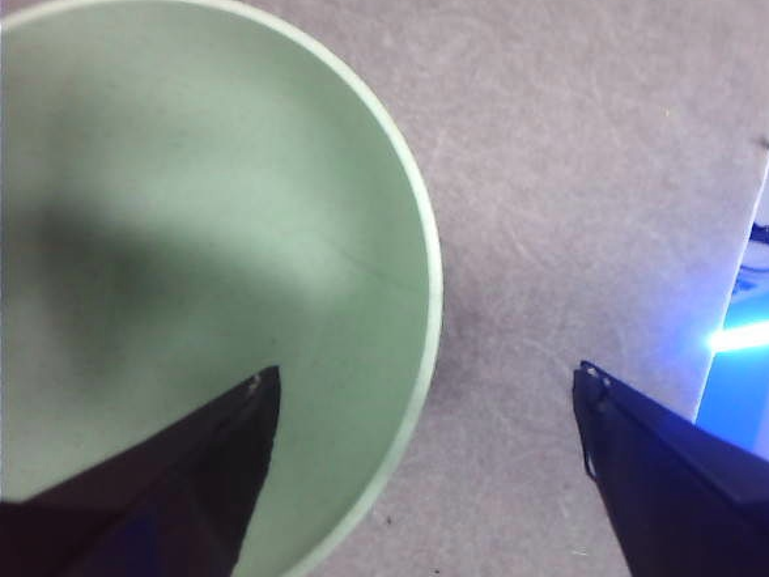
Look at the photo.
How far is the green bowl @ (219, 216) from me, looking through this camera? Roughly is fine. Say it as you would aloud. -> Two hundred twelve millimetres
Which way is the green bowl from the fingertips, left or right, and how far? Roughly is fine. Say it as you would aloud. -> Left seventy-four millimetres
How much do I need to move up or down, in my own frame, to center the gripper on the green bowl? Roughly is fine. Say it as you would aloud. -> Up thirteen millimetres
